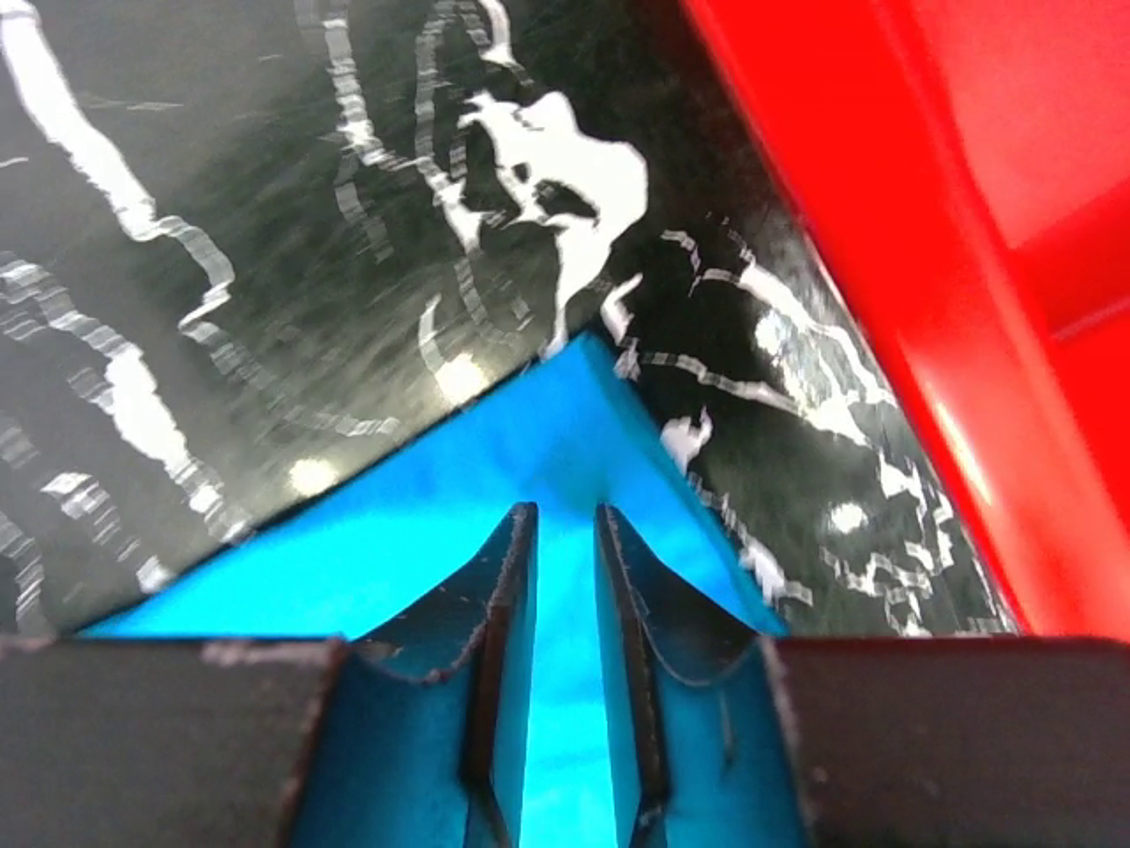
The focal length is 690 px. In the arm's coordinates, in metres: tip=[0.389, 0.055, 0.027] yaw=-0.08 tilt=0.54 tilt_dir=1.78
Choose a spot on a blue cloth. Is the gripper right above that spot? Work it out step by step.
Blue cloth: at (562, 440)
Spot straight below the gripper: (575, 493)
Gap right in the picture ~ -0.003 m
Gap up in the picture ~ 0.013 m
Picture right, in the arm's axes = (cos(yaw), sin(yaw)) = (cos(-0.08), sin(-0.08)) = (0.997, -0.080)
Picture up, in the arm's axes = (-sin(yaw), cos(yaw)) = (0.080, 0.997)
Move = gap right * picture right + gap up * picture up = -0.003 * (0.997, -0.080) + 0.013 * (0.080, 0.997) = (-0.002, 0.013) m
Goal = tip + move = (0.389, 0.055) + (-0.002, 0.013) = (0.387, 0.068) m
Length of the move = sqrt((-0.002)**2 + 0.013**2) = 0.013 m
Lined up (within 0.02 m)? 0.013 < 0.02, so yes
